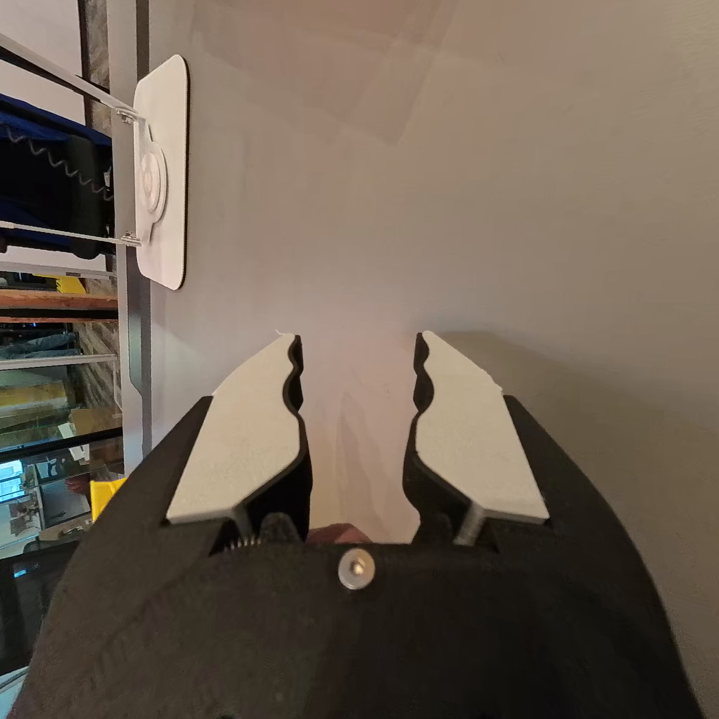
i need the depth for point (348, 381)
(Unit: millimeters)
191 millimeters
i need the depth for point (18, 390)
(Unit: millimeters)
3898 millimeters
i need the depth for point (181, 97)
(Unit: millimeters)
294 millimeters
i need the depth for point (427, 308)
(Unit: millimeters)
151 millimeters
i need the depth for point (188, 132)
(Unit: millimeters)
301 millimeters
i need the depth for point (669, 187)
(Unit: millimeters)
93 millimeters
